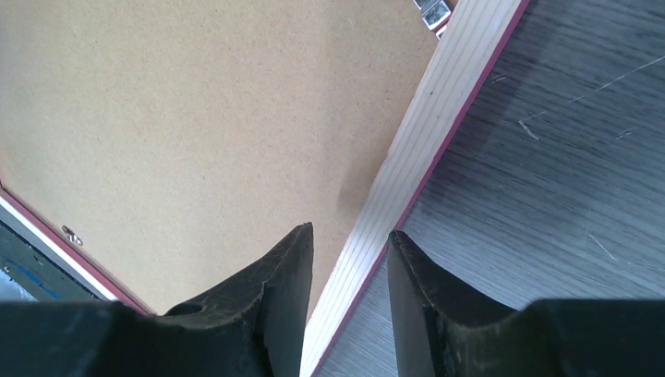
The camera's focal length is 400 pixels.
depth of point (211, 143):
0.199m
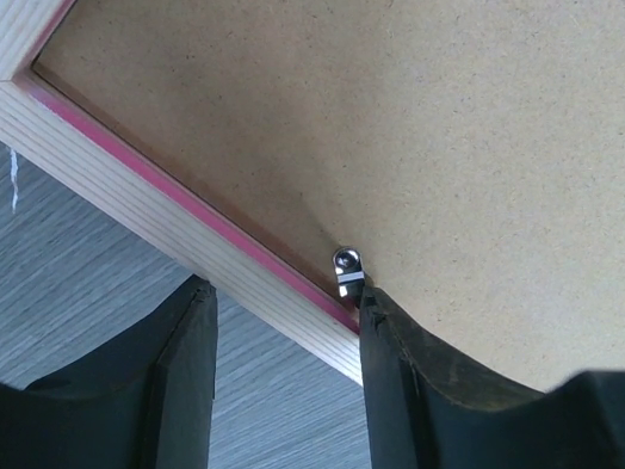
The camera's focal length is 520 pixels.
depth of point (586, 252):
0.157m
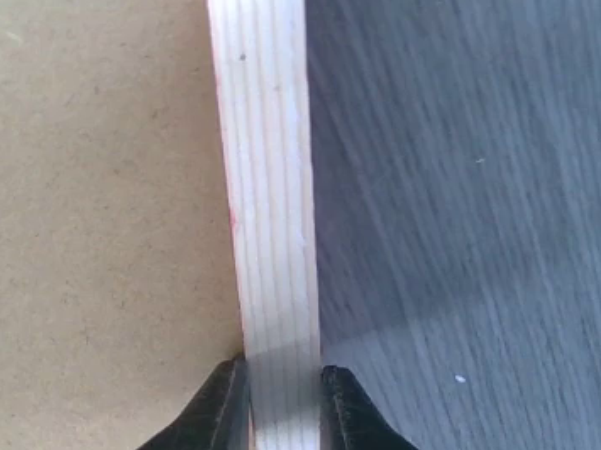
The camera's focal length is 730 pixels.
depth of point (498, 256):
0.155m
